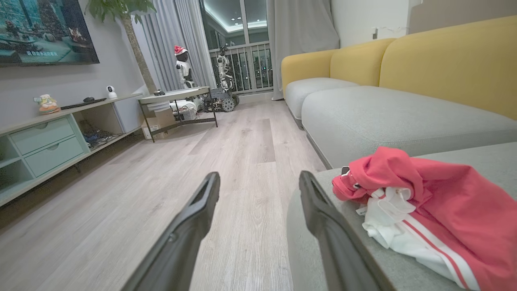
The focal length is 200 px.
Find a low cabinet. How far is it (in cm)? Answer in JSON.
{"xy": [44, 141], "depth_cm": 128.0}
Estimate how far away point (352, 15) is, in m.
2.498
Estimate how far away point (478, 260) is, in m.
0.179
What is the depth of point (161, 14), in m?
3.074
